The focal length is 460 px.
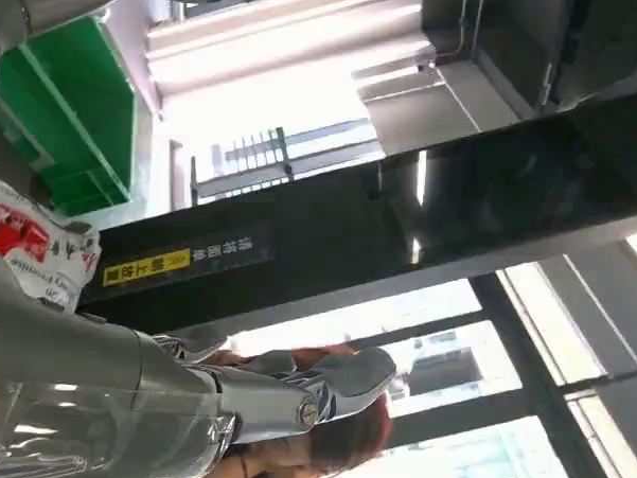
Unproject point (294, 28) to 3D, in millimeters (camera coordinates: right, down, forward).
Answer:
(-177, -1479, 3201)

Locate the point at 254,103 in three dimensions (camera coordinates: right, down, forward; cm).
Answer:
(-47.1, -99.0, 332.2)

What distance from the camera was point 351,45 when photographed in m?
3.331

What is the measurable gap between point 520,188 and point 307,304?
0.224 m

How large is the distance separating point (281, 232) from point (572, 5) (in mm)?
840

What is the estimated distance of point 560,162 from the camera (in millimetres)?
443

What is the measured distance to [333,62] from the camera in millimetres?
3320

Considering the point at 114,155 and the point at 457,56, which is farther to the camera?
the point at 457,56

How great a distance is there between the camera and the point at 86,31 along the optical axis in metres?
0.752

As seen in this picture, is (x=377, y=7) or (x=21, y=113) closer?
(x=21, y=113)

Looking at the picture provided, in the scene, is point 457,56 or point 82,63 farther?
point 457,56

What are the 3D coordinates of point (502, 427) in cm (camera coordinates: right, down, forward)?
(90.8, 93.8, 233.6)

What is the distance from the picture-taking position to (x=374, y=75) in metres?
3.389

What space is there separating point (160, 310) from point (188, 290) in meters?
0.031

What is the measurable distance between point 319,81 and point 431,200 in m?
3.121

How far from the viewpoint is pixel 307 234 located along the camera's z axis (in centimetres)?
45.2

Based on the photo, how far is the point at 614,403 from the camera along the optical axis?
2222 mm

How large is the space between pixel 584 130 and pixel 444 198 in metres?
0.149

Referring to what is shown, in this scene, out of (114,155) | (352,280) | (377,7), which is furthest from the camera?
(377,7)

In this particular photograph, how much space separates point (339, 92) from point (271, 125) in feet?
1.903

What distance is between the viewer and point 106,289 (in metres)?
0.442

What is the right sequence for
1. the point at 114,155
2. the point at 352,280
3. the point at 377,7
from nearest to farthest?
the point at 352,280 < the point at 114,155 < the point at 377,7

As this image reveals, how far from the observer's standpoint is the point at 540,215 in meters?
0.419
